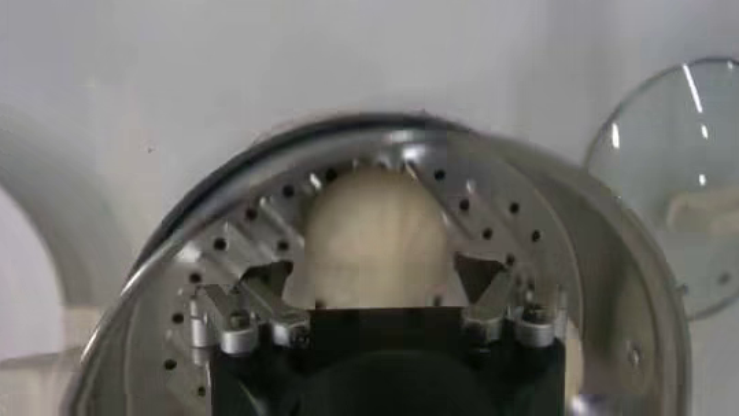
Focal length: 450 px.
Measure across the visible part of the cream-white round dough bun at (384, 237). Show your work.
Actual size ≈ 7.8 cm
Endpoints: (306, 239), (446, 236)
Apparent size = √((446 − 306)² + (239 − 236)²) = 140 px
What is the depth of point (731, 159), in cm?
48.7
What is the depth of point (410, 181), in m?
0.247
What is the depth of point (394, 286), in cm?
24.3
